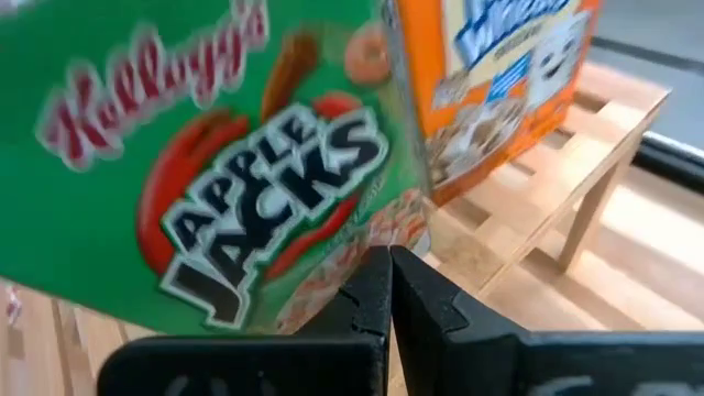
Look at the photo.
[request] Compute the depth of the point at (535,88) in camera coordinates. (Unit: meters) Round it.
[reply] around 0.13 meters
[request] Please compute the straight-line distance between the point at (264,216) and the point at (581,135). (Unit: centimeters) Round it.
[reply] around 14 centimeters
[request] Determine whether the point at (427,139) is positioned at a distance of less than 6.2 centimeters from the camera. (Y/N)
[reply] N
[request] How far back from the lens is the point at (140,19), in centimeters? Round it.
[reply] around 5 centimeters
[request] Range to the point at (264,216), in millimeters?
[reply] around 77 millimeters
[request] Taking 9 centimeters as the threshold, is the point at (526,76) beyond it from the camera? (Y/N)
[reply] Y
